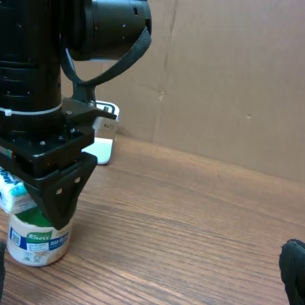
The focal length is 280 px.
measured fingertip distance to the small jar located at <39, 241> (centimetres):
21.1
